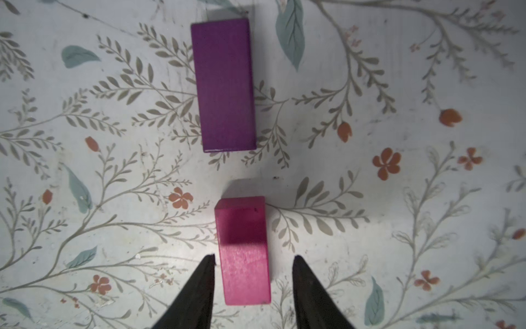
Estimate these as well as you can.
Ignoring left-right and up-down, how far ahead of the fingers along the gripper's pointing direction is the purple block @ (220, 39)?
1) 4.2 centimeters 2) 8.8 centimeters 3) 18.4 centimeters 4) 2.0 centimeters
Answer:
1) 4.2 centimeters
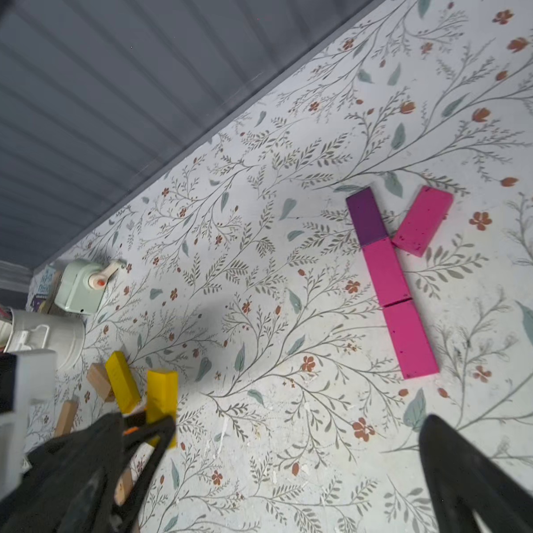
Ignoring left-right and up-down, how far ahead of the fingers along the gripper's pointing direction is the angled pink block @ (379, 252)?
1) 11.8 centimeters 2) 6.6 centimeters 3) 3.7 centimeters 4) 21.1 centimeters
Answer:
4) 21.1 centimeters
